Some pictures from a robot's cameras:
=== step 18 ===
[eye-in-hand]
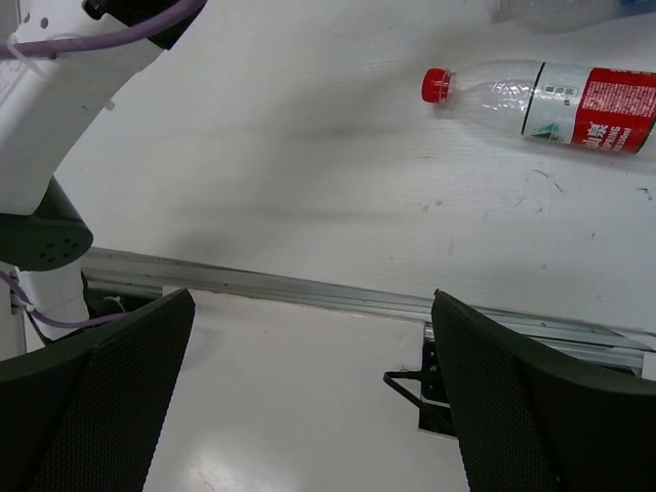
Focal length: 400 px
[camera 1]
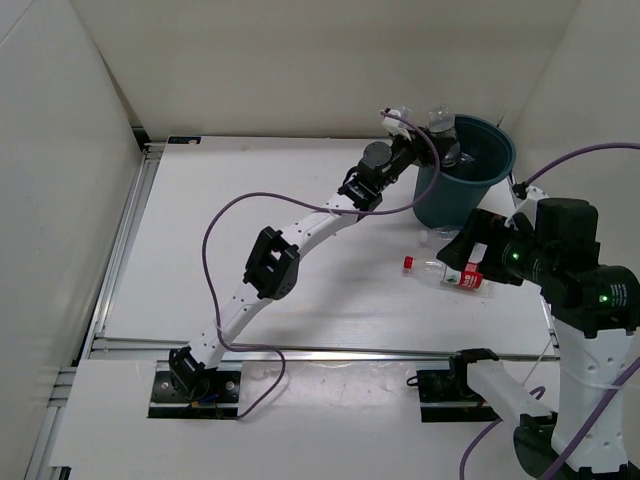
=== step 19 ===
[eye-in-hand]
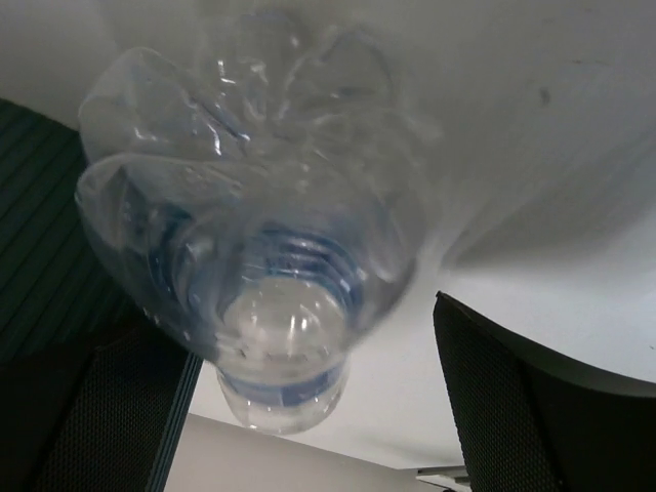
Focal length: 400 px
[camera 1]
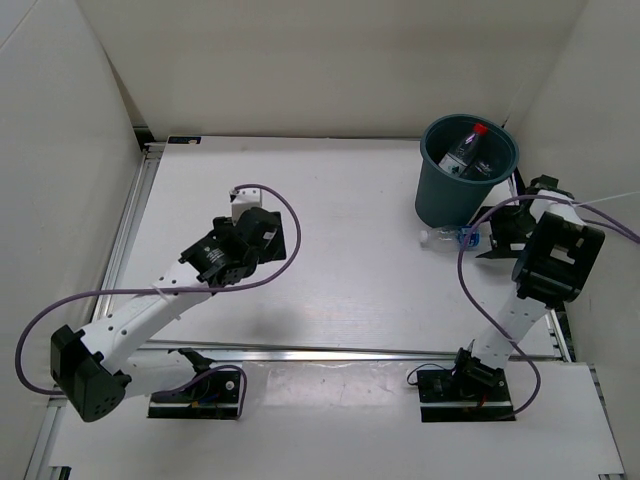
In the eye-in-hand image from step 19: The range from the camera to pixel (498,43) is 3.1 inches.
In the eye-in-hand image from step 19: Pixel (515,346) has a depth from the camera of 3.6 inches.
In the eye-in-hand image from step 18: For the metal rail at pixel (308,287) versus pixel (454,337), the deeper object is the metal rail at pixel (308,287).
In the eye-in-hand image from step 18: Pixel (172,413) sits 25.6 inches from the camera.
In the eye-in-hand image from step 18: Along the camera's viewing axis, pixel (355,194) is 18.7 inches out.
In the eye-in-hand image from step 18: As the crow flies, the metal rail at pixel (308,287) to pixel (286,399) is 6.3 inches.
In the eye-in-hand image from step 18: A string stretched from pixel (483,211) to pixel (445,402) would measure 8.6 inches.
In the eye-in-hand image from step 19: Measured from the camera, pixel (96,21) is 3.8 inches away.
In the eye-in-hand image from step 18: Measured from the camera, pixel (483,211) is 16.3 inches away.
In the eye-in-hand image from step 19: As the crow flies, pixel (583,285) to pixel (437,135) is 3.4 inches.
